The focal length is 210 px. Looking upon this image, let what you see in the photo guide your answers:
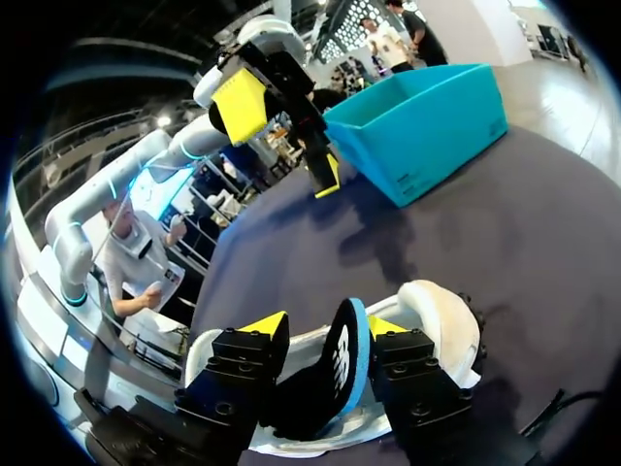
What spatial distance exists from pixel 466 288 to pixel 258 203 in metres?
0.793

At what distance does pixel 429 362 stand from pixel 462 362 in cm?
2.5

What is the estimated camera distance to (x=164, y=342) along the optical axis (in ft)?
5.543

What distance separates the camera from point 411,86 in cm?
41.9

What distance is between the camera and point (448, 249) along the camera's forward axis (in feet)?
0.678

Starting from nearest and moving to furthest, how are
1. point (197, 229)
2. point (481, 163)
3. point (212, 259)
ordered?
point (481, 163), point (212, 259), point (197, 229)

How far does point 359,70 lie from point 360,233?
6.824 meters

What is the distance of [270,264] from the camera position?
0.427 m

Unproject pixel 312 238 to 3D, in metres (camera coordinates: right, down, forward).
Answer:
(-0.022, -0.001, 0.391)

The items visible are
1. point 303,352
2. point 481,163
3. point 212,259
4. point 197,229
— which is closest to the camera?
point 303,352

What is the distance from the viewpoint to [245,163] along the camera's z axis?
2786 millimetres

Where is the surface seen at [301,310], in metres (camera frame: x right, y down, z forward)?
(-0.034, 0.105, 0.288)

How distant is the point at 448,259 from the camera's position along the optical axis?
0.654 ft

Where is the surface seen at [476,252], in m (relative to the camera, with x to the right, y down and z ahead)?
(0.168, 0.016, 0.179)

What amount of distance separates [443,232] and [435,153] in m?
0.118

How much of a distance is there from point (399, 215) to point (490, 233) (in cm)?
14.1

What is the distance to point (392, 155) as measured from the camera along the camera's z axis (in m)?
0.241

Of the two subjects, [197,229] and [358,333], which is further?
[197,229]

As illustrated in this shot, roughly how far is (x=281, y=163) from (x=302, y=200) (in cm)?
310.2

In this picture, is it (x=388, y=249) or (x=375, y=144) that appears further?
(x=388, y=249)

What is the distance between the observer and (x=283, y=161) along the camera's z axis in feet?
11.347

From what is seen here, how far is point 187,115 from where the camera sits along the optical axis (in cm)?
470.7

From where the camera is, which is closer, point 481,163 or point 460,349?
point 460,349
